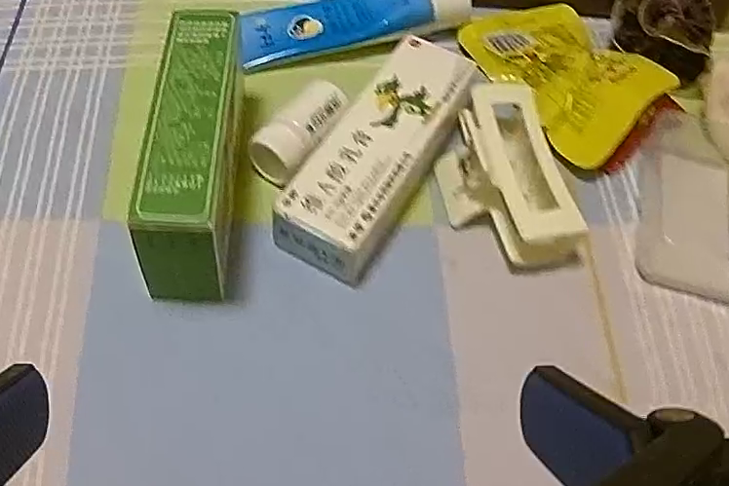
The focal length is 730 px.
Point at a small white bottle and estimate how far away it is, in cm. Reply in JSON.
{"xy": [300, 133], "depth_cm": 31.7}
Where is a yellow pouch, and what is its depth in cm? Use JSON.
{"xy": [573, 75], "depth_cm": 34.8}
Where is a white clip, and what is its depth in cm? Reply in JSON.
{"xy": [519, 172], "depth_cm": 30.4}
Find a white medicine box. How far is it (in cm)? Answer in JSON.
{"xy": [378, 158], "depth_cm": 30.8}
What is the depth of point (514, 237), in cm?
30.1
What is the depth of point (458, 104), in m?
0.332
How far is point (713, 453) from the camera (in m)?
0.079
